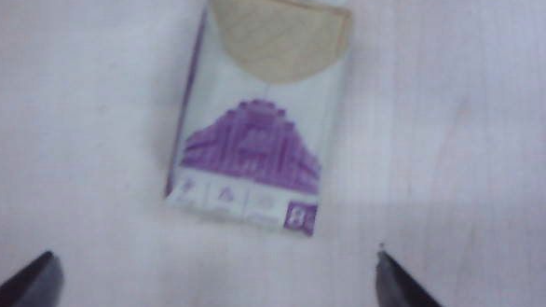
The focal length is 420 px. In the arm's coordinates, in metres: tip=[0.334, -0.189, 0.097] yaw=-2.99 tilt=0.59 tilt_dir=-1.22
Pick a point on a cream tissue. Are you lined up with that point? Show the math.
Cream tissue: pixel (280, 44)
Going straight down, the gripper lands at: (245, 222)
Error right in the picture ≈ 0.011 m
Error up in the picture ≈ 0.059 m
Picture right, in the arm's axes = (cos(yaw), sin(yaw)) = (cos(-2.99), sin(-2.99)) = (-0.989, -0.151)
Picture up, in the arm's axes = (-sin(yaw), cos(yaw)) = (0.151, -0.989)
Move = error right * picture right + error up * picture up = 0.011 * (-0.989, -0.151) + 0.059 * (0.151, -0.989) = (-0.002, -0.060) m
Goal = tip + move = (0.334, -0.189) + (-0.002, -0.060) = (0.332, -0.249) m
Length of the move = sqrt((-0.002)^2 + (-0.060)^2) = 0.060 m
Lined up (within 0.02 m)? 0.060 >= 0.02, so no
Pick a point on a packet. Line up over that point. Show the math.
Packet: pixel (257, 132)
Going straight down, the gripper lands at: (245, 222)
Error right in the picture ≈ 0.003 m
Error up in the picture ≈ 0.029 m
Picture right, in the arm's axes = (cos(yaw), sin(yaw)) = (cos(-2.99), sin(-2.99)) = (-0.989, -0.151)
Picture up, in the arm's axes = (-sin(yaw), cos(yaw)) = (0.151, -0.989)
Move = error right * picture right + error up * picture up = 0.003 * (-0.989, -0.151) + 0.029 * (0.151, -0.989) = (0.001, -0.029) m
Goal = tip + move = (0.334, -0.189) + (0.001, -0.029) = (0.335, -0.218) m
Length of the move = sqrt(0.001^2 + (-0.029)^2) = 0.029 m
Lined up before the move (within 0.02 m)? 0.029 >= 0.02, so no
